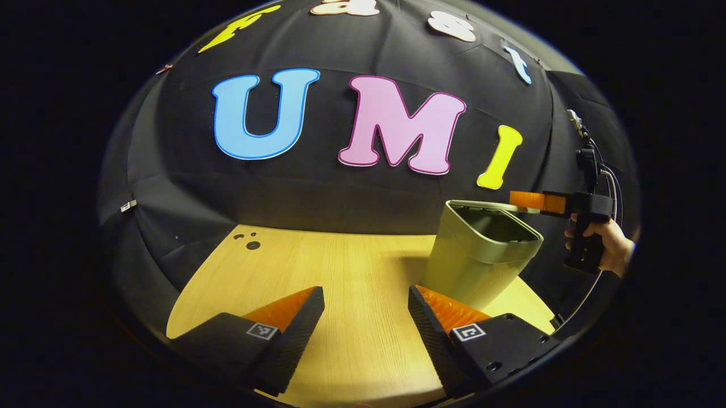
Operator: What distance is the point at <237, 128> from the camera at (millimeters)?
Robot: Approx. 368 millimeters
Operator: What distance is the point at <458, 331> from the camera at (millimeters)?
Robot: Approx. 65 millimeters
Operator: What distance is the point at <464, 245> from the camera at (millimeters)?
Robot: Approx. 286 millimeters
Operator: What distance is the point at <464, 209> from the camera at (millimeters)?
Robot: Approx. 408 millimeters
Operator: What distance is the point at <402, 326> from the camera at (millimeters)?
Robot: Approx. 324 millimeters
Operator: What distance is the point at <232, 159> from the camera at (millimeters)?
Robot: Approx. 429 millimeters
